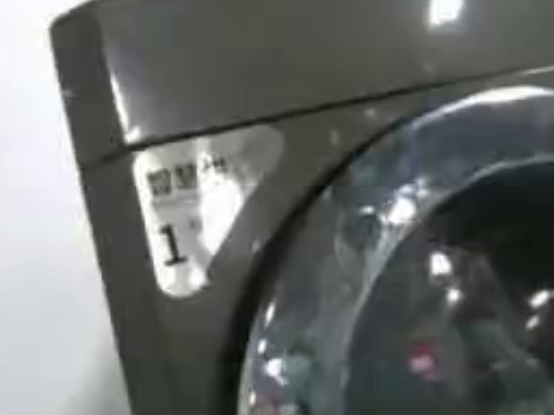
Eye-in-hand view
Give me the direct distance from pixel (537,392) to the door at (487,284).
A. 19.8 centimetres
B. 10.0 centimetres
B
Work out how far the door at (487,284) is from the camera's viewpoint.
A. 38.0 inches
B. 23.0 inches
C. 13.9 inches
B
